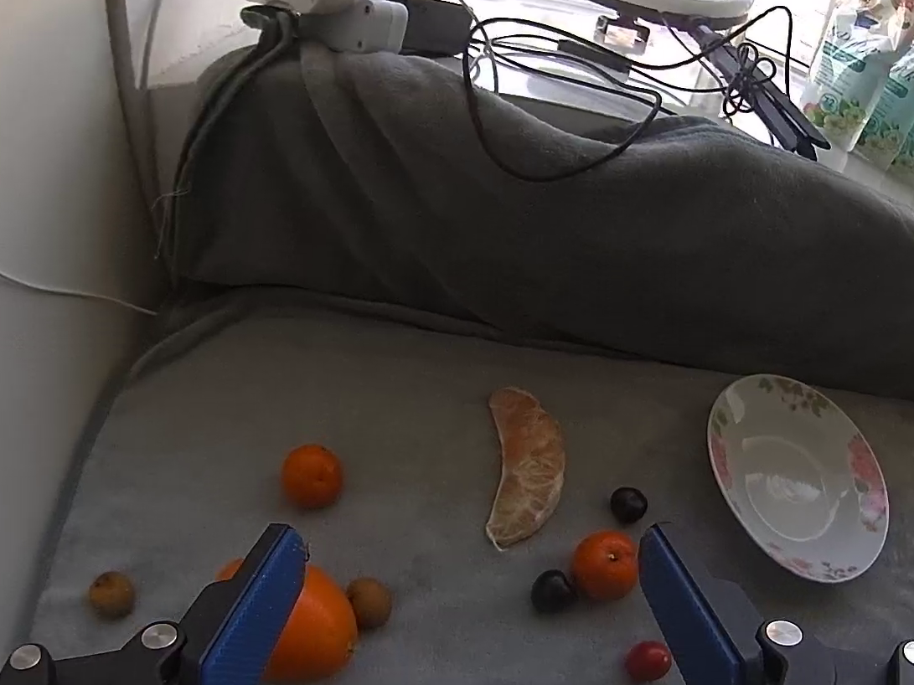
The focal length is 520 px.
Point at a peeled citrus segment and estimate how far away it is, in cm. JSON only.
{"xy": [528, 471], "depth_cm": 30.4}
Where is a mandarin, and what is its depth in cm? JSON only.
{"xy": [604, 565], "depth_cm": 25.8}
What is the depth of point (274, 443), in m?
0.325
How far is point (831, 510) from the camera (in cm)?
31.8
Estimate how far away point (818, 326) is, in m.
0.361
